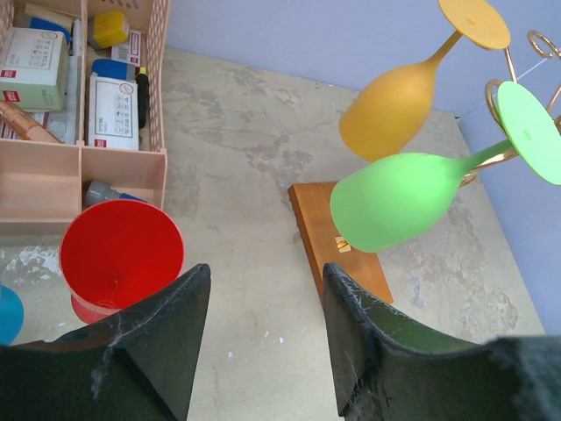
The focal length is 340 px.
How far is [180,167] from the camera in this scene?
0.47 metres

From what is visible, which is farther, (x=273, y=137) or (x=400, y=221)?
(x=273, y=137)

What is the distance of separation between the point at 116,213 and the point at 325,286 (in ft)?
0.64

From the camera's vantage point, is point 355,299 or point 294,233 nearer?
point 355,299

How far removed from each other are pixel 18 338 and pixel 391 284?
1.640 feet

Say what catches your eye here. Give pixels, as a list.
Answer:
- red glass [122,255]

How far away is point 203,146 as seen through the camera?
50.6 centimetres

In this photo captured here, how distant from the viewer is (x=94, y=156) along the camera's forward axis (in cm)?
34.9

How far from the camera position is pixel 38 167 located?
0.35 meters

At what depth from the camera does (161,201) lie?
1.269ft

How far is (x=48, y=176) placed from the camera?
1.201 ft

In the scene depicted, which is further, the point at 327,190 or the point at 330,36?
the point at 330,36

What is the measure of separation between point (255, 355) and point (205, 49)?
0.49m

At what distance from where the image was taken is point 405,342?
2.60 inches

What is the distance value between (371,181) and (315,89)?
0.44 meters

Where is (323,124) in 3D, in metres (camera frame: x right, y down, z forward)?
(0.072, -0.168, 0.647)

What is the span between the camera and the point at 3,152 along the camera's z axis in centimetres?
31.6

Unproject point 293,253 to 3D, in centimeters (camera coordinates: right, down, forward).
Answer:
(1.2, 5.8, 50.6)
